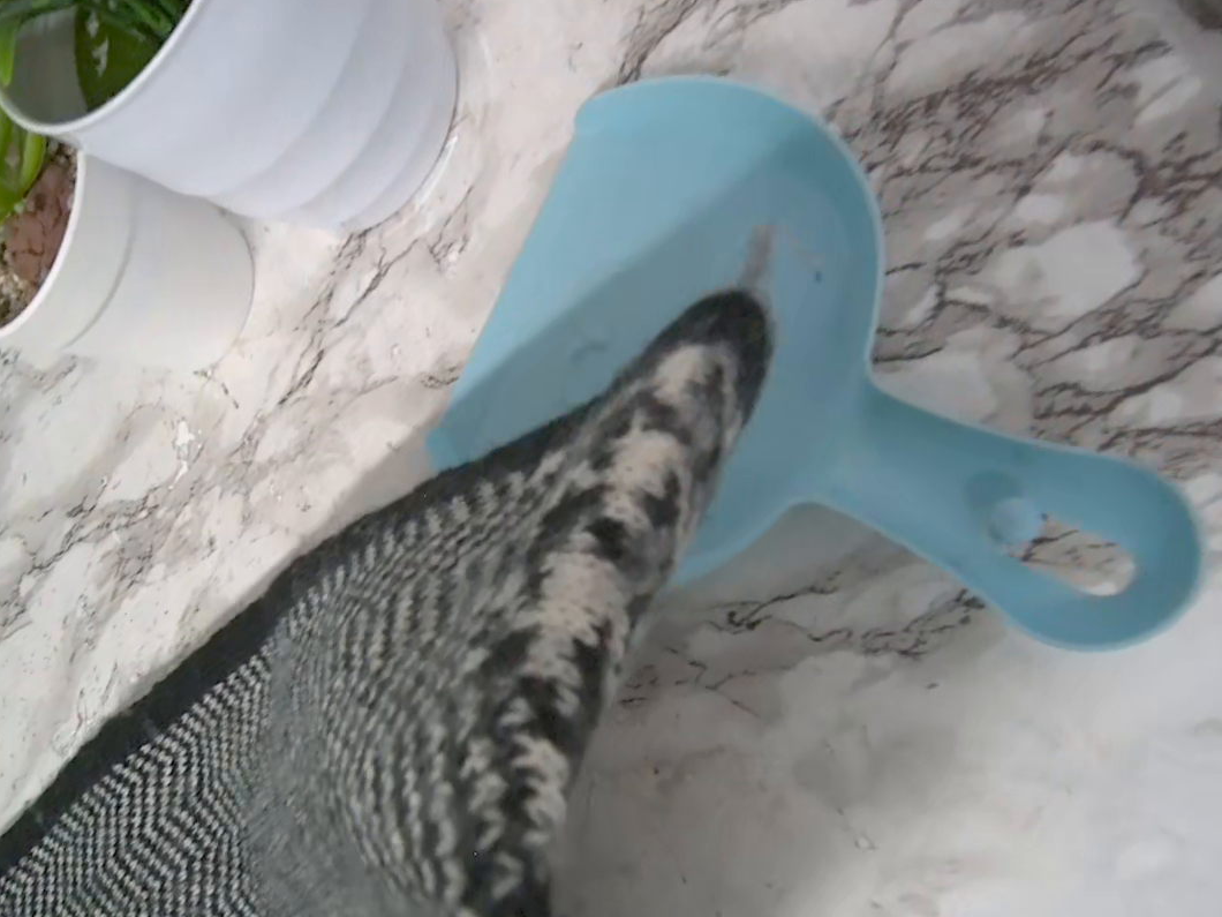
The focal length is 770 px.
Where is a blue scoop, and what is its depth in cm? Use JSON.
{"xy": [704, 175], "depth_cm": 23.7}
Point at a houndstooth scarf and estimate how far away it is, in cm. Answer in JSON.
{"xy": [143, 901], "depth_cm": 33.3}
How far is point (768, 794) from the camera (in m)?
0.219
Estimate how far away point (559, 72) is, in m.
0.274
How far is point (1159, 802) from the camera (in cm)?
17.8
